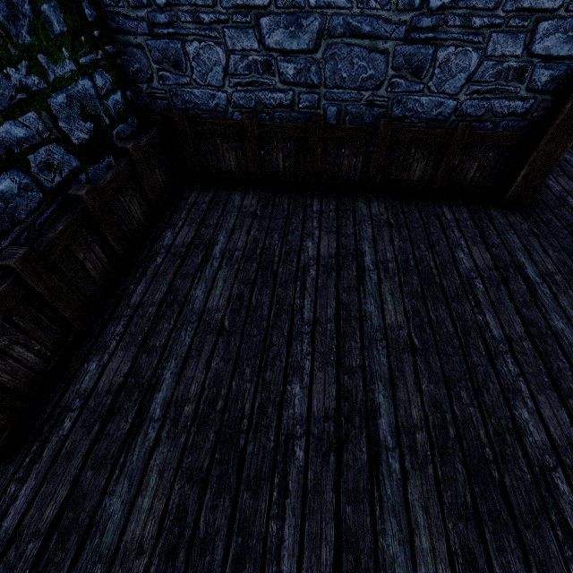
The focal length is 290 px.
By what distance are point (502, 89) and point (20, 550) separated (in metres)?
6.32

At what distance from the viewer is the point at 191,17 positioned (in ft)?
10.9

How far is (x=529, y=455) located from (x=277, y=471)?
2.03 metres

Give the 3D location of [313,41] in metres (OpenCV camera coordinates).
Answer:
(0.32, -2.87, 3.36)

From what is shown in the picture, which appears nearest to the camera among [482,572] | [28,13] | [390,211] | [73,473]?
[482,572]

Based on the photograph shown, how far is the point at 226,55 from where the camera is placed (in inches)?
140

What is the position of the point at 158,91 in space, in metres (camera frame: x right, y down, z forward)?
(-1.77, -2.68, 3.94)

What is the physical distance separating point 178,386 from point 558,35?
538 cm

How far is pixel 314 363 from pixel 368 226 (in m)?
2.29

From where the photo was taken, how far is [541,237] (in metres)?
3.99

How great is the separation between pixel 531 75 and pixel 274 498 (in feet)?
17.0

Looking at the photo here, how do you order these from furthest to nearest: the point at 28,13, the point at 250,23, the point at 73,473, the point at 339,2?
the point at 250,23, the point at 339,2, the point at 28,13, the point at 73,473

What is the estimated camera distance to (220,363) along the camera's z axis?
2812mm

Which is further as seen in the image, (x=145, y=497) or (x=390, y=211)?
(x=390, y=211)

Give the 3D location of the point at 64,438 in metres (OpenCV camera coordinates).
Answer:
(-1.86, 1.28, 2.41)

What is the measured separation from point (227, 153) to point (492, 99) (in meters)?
3.63

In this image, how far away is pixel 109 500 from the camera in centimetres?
212

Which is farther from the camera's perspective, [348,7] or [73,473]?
[348,7]

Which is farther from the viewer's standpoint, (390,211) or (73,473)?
(390,211)

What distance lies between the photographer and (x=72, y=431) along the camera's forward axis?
243 centimetres

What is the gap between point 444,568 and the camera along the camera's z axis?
6.20 ft

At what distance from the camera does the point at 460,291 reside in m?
3.38

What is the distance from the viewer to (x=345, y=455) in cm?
231
